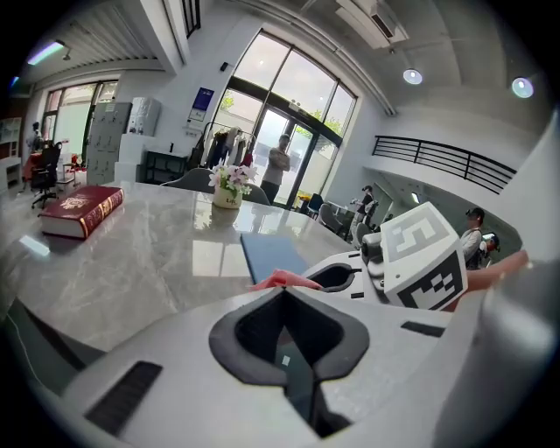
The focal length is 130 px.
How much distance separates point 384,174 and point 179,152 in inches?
243.30

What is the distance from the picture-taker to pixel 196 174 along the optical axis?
3.286 ft

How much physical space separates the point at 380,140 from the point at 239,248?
19.041 feet

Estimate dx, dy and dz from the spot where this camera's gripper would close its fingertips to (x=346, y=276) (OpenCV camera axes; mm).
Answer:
(76, 17, 44)

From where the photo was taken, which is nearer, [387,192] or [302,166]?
[302,166]

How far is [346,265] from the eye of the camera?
0.512 ft

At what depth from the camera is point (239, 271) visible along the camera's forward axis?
250 mm

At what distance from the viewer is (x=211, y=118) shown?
2.047m

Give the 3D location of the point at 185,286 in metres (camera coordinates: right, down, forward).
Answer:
(-0.153, 0.104, 0.171)

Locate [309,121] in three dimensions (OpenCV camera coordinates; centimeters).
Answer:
(76.7, -272.3, 301.7)

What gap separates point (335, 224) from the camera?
1583mm

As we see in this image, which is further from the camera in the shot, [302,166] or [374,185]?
[374,185]

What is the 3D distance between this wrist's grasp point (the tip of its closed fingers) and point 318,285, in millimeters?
60

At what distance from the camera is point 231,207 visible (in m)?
0.544

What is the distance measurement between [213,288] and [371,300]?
22.0 cm

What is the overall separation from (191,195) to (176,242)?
369mm

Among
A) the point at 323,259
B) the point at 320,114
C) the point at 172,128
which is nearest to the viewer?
the point at 323,259

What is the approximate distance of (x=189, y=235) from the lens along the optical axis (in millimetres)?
287

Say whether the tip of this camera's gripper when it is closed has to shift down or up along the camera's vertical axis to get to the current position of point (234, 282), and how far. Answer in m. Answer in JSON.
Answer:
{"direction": "down", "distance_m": 0.057}

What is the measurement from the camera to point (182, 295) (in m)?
0.156

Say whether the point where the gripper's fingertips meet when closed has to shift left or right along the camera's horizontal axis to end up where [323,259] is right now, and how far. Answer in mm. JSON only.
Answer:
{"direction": "right", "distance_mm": 132}

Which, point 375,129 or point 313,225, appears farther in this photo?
point 375,129

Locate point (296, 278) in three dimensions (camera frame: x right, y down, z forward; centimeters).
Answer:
(1.8, 6.8, 14.8)

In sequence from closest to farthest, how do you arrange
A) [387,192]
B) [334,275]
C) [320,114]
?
[334,275], [320,114], [387,192]

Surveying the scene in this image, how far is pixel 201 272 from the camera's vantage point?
0.211m

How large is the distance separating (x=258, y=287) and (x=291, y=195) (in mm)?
3746

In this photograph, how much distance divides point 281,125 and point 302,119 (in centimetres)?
60.9
